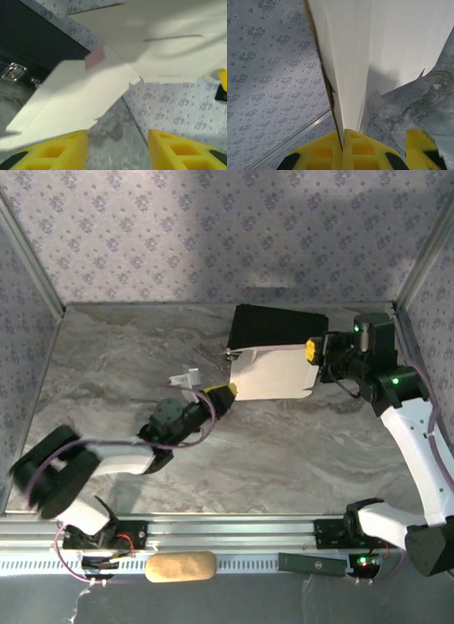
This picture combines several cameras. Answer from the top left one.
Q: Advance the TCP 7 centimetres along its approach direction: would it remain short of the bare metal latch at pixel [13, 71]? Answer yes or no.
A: yes
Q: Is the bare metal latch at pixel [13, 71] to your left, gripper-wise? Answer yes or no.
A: yes
